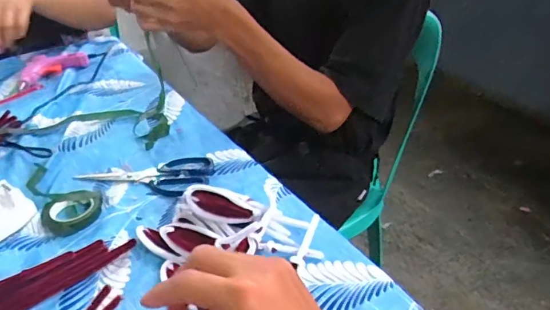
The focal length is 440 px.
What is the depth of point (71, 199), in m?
0.544
